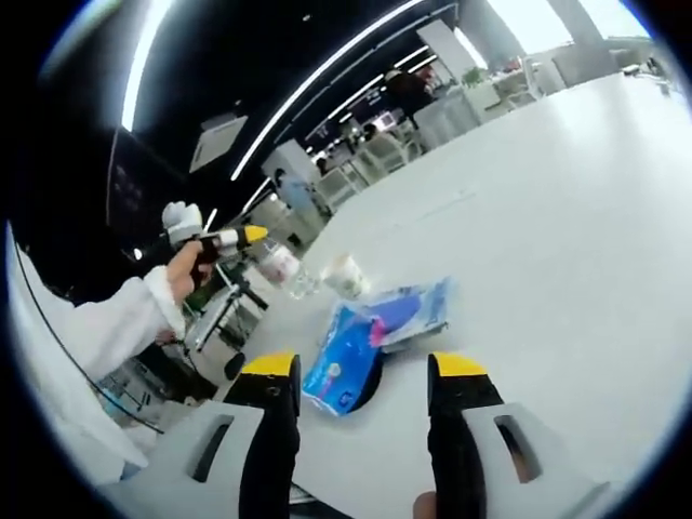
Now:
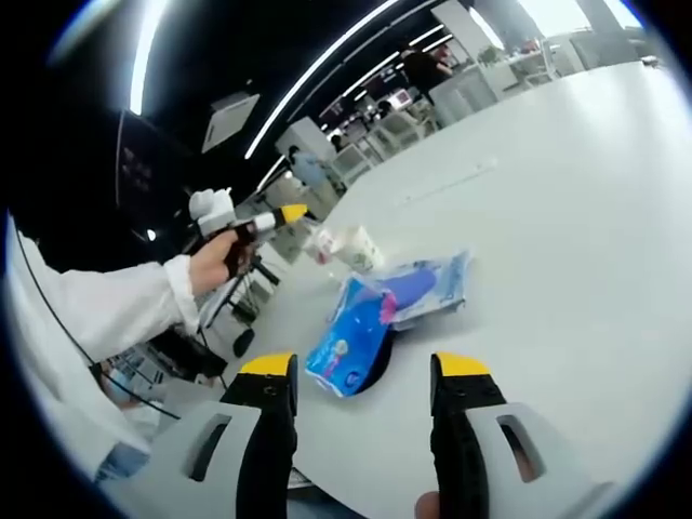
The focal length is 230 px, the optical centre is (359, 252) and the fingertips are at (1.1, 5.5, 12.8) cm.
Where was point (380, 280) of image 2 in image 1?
[368, 306]
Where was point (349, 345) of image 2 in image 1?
[342, 368]
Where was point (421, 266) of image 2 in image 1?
[406, 292]
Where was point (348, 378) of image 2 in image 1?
[342, 398]
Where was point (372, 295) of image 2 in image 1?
[362, 321]
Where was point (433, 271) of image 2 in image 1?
[418, 296]
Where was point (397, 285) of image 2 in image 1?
[384, 311]
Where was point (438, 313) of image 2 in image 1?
[424, 335]
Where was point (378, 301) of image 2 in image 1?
[367, 326]
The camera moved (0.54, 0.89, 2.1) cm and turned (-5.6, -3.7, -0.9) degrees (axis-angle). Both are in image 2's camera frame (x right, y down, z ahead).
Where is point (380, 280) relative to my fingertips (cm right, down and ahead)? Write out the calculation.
Same point in image 1: (368, 306)
Lens distortion: small
With the camera's turn undone = (368, 306) rotated by (5.6, 3.7, 0.9) degrees = (382, 283)
Parallax in y = 283 - 280 = 3 px, too small to triangulate
Estimated depth ≈ 36.5 cm
Right of the camera = (x - centre x) * depth / focal length = (380 - 359) * 36.5 / 230 = 3.3 cm
Down from the camera = (y - centre y) * depth / focal length = (280 - 252) * 36.5 / 230 = 4.4 cm
From the fingertips = (right, down, depth) - fingertips = (3.3, 4.4, 36.5) - (1.1, 5.5, 12.8) = (2.2, -1.1, 23.7) cm
If I closed now, would that point be between the fingertips? no
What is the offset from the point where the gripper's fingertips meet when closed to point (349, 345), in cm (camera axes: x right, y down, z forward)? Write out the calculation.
Same point in image 1: (342, 368)
Lens distortion: small
With the camera's turn undone = (342, 368) rotated by (5.6, 3.7, 0.9) degrees = (356, 341)
Parallax in x = 356 - 349 = 7 px, too small to triangulate
Estimated depth ≈ 26.1 cm
Right of the camera ≈ -1.1 cm
Down from the camera ≈ 11.2 cm
From the fingertips = (right, down, depth) - fingertips = (-1.1, 11.2, 26.1) - (1.1, 5.5, 12.8) = (-2.2, 5.7, 13.3) cm
If I closed now, would that point be between the fingertips? no
